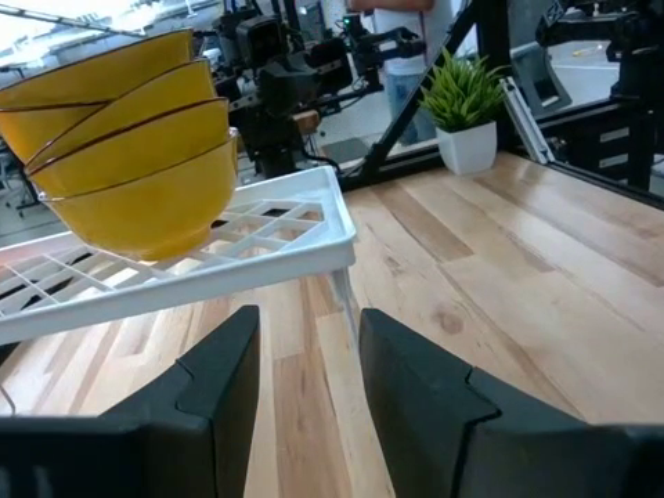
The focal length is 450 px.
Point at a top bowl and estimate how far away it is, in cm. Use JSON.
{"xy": [97, 78], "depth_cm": 20.4}
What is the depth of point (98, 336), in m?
0.540
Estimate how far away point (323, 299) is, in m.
0.467
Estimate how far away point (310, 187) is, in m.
0.310
